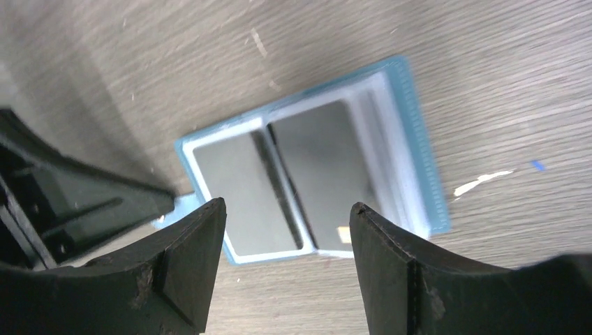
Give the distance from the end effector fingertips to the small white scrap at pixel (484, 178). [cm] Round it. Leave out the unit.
11
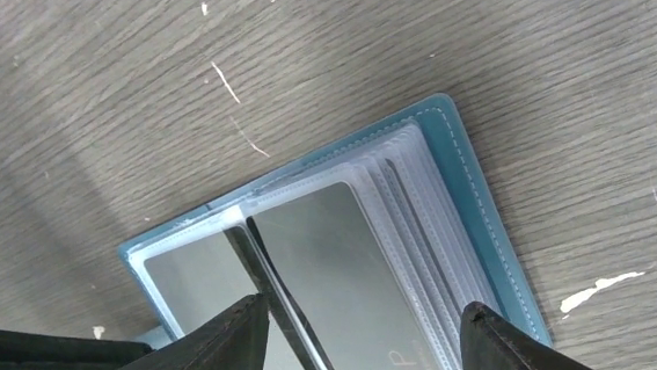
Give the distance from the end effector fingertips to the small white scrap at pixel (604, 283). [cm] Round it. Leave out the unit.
8
